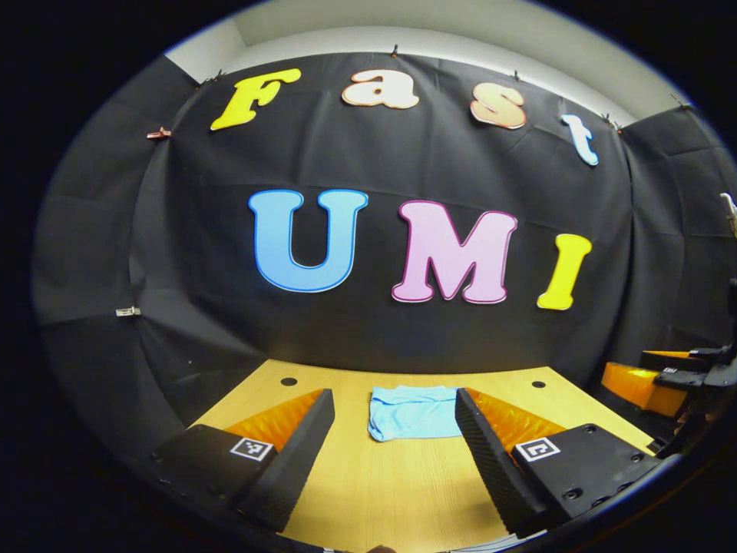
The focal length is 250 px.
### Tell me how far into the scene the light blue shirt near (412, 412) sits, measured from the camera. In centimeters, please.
The camera is 54.0 centimeters from the light blue shirt near (412, 412).

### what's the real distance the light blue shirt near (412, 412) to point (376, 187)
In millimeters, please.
694 millimeters

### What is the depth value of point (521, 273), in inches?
I'd estimate 25.5 inches.

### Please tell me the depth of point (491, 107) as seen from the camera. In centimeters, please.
Looks like 58.7 centimeters.

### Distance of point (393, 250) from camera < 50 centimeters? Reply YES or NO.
NO.

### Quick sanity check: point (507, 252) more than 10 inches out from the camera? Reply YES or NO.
YES.

